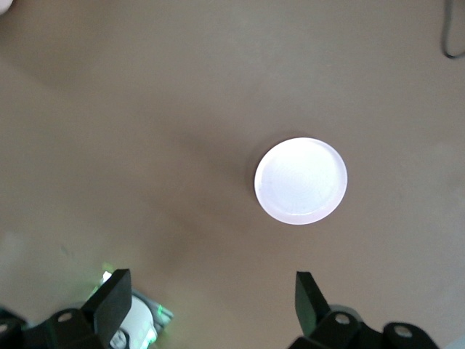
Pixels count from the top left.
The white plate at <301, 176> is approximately 18.5cm in width.
